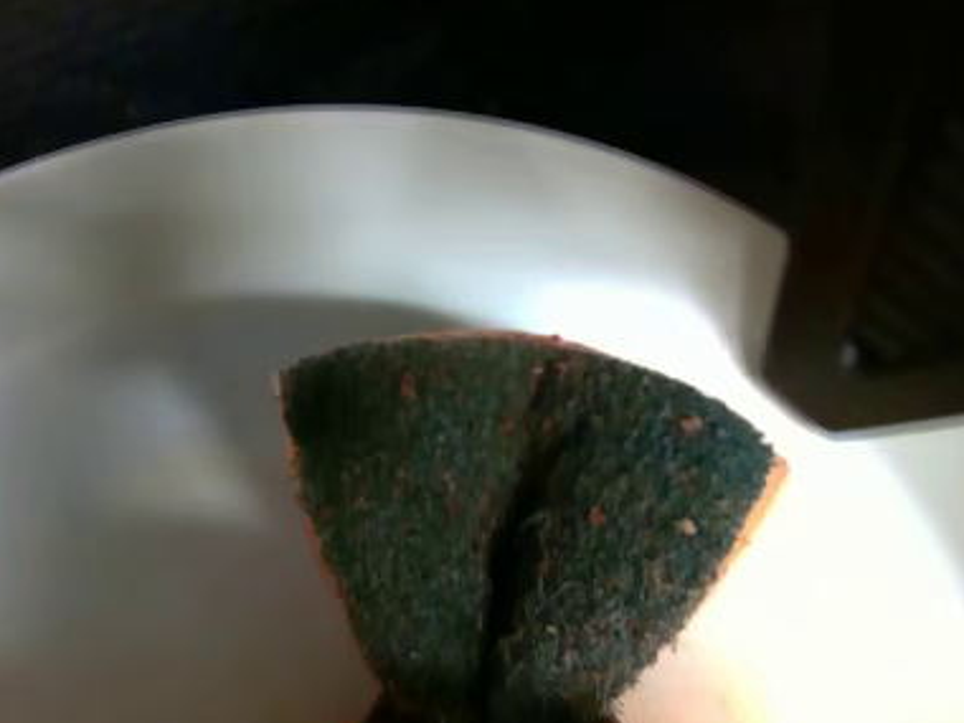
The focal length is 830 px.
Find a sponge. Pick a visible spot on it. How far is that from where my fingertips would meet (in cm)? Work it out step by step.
Where the fingertips would meet: pixel (480, 679), depth ≈ 9.5 cm
Sponge: pixel (528, 483), depth ≈ 8.0 cm
Ahead = object depth − fingertip depth = 8.0 − 9.5 = -1.5 cm
Right of the fingertips ≈ 0.5 cm
Down from the fingertips ≈ -2.5 cm
Distance = √(ahead² + right² + down²) = √((-1.5)² + 0.5² + (-2.5)²) = 3.0 cm
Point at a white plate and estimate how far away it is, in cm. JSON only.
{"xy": [11, 643], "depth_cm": 9.9}
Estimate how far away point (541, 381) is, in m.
0.08
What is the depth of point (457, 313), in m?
0.12
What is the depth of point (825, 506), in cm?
11.7
